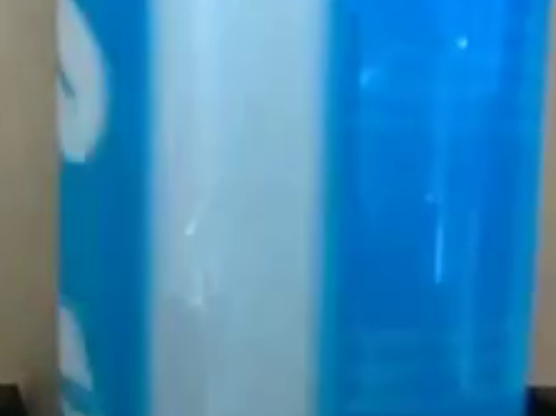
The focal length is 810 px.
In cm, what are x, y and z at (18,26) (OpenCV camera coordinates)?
(-2.9, -2.0, 8.8)

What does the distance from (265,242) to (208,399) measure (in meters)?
0.015

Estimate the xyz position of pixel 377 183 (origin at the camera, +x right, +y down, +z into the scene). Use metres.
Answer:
(0.009, -0.002, 0.074)

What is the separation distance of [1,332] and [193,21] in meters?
0.043

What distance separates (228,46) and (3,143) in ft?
0.105

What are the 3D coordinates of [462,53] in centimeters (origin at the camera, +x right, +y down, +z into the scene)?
(1.6, -1.4, 7.5)

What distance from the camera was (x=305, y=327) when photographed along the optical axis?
7.3 cm

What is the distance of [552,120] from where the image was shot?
10.1 cm

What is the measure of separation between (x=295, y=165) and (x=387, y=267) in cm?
1.3

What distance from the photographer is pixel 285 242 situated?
0.239 feet

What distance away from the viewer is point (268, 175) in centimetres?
7.2

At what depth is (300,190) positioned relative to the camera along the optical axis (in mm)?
73

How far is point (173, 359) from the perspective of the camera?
2.87 inches

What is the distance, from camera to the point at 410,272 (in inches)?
2.97

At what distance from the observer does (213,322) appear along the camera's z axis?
7.3 cm

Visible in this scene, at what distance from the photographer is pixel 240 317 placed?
0.073m
